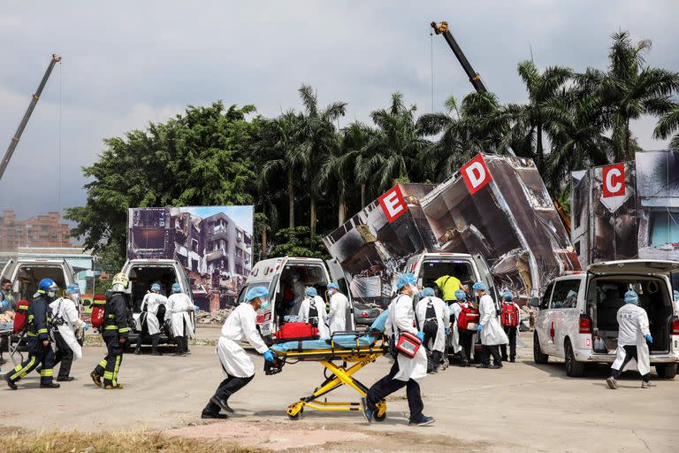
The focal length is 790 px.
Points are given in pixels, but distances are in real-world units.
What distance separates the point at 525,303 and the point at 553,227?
369 cm

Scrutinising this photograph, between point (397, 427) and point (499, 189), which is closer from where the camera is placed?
point (397, 427)

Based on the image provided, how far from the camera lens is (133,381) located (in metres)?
13.3

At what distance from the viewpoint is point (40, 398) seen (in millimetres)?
11078

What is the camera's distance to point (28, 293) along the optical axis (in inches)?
859

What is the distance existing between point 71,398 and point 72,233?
43.5m

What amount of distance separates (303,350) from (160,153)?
138 ft

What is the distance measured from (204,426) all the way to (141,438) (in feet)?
4.11

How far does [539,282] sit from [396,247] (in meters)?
7.68

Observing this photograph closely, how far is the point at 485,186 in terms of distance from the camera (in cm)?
3616

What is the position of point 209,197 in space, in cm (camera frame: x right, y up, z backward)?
(-787, 175, -4828)

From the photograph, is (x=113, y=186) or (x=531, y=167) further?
(x=113, y=186)

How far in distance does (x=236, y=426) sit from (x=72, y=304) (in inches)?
211

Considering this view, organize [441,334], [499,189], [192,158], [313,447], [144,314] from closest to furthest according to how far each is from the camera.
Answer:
[313,447] → [441,334] → [144,314] → [499,189] → [192,158]

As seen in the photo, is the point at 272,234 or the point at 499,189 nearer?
the point at 499,189

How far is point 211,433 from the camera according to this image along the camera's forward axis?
8211 millimetres

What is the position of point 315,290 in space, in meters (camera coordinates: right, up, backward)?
(-0.53, -1.41, -17.44)

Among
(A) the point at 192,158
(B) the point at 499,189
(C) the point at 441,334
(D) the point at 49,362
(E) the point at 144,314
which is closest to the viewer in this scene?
(D) the point at 49,362

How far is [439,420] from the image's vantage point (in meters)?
9.29

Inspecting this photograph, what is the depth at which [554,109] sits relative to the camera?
40.8 metres

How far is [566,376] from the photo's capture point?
47.6ft

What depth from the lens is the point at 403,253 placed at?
39594 millimetres

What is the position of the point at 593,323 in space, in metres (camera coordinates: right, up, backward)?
(4.51, -1.72, -14.08)
